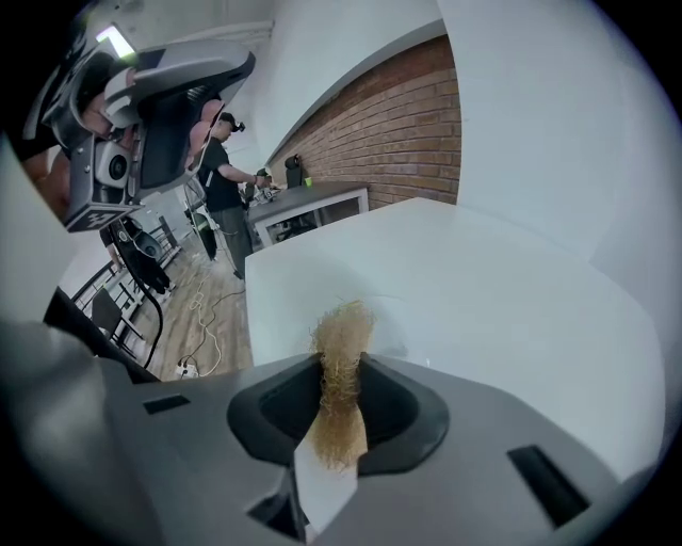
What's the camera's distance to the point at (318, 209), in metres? The point at (318, 209) sits about 2.038 m away.
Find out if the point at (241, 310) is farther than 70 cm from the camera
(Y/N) Y
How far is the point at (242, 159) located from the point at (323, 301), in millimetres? Just about 5368 mm.
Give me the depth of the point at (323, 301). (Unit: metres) 0.204 m.
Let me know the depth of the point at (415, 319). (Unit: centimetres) 16.2 cm, roughly.
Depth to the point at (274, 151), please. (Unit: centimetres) That's 241.5 cm.
